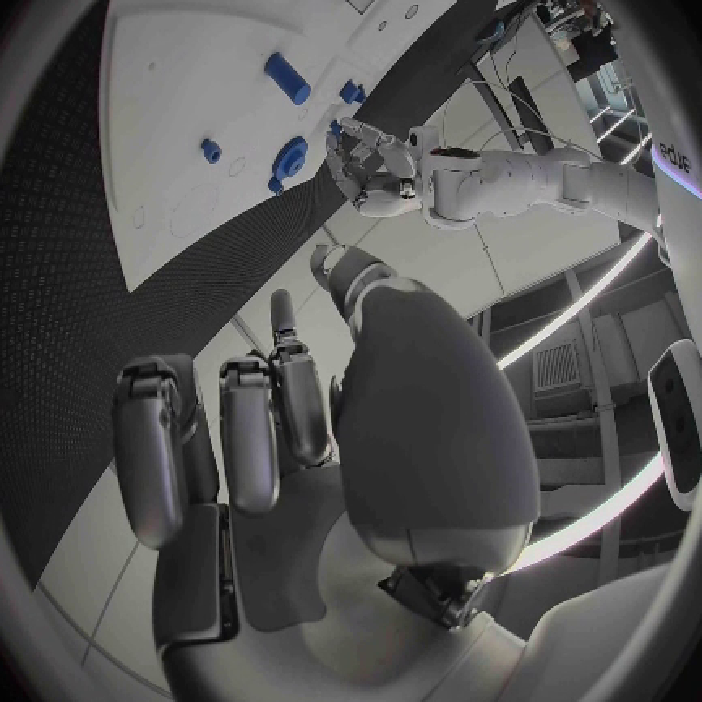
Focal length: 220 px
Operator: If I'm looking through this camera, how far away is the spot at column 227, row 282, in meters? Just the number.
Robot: 0.500
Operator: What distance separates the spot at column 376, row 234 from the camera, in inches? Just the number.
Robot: 41.6
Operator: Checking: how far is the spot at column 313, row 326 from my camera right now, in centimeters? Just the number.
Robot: 117.2
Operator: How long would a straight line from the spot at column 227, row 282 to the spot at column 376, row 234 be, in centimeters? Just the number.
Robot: 79.3
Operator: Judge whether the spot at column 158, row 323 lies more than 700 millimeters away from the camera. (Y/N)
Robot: N
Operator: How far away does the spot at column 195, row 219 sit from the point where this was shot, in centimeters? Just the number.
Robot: 19.8
